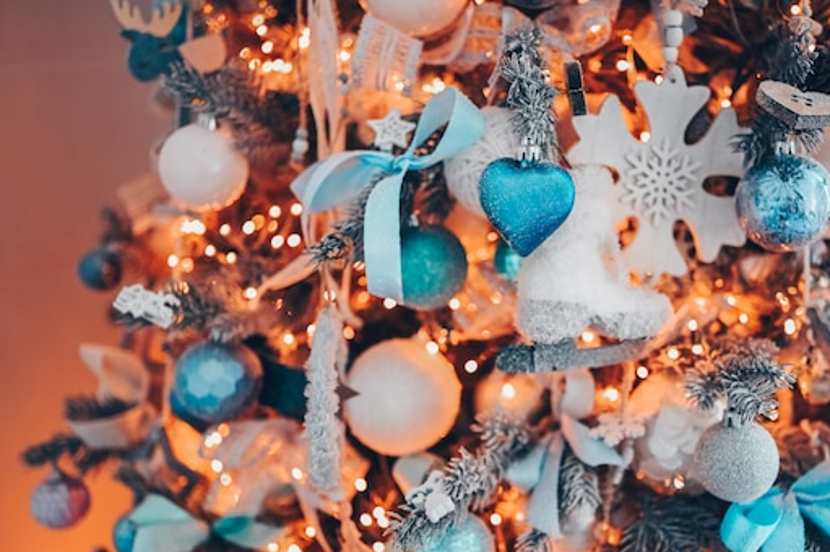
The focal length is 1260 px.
**Question:** What's the range from the camera to the turquoise satin ribbon located at [387, 190] (centimetres)? Number only.
**Answer:** 85.1

**Question:** what is distance of the white round bauble with glitter located at [402, 396] to the camera
Report lengths in centimetres. Number only.
**Answer:** 93.8

**Question:** Under 160 centimeters from the camera, the blue glittery ornament located at [785, 202]?
**Answer:** Yes.

**Question:** how far apart the turquoise satin ribbon located at [387, 190] and the spot at [463, 328]
Report lengths in centimetres. Number only.
**Answer:** 16.9

**Question:** From the camera, how far is the wooden snowflake ornament located at [666, 172] (centimetres)? Number only.
**Answer:** 91.7

**Question:** The white fabric ornament located at [585, 276] — depth (centimetres)? Number only.
**Answer:** 86.0

**Question:** what is distance between the white fabric ornament located at [585, 276] and the wooden snowflake ornament located at [666, 172]
Report lengths in centimetres. Number only.
**Answer:** 11.6

